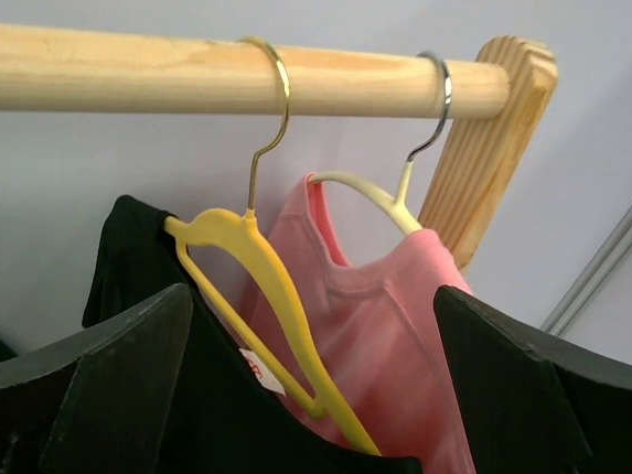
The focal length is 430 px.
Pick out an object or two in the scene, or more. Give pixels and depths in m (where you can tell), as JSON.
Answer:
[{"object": "yellow hanger", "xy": [265, 271]}, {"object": "pink t-shirt", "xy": [397, 315], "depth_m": 0.222}, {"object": "cream hanger", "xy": [370, 189]}, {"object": "black t-shirt", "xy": [127, 244], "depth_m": 0.352}, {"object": "wooden rail", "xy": [186, 73], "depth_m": 0.159}]

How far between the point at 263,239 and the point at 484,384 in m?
0.128

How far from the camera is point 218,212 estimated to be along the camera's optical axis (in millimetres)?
233

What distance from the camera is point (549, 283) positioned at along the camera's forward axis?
2.440 feet

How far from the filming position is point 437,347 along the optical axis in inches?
7.72

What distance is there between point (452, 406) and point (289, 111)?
14.5 cm

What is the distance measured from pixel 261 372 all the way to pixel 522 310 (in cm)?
68.4

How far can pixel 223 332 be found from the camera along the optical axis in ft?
0.829

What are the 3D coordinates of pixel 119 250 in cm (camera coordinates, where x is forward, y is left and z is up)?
(36.8, 16.8, -1.2)

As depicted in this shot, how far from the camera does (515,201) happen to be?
1.876 feet

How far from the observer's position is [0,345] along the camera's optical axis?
0.443 meters

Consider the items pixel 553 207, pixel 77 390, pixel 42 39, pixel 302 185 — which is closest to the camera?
pixel 77 390

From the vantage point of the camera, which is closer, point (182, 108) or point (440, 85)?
point (182, 108)

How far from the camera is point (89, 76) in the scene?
0.147 m

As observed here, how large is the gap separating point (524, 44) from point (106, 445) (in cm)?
23.2

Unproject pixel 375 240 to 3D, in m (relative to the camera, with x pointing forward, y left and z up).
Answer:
(0.536, -0.074, -0.005)

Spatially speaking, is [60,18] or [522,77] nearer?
[522,77]

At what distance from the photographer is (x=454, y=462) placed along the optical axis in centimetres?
18.0
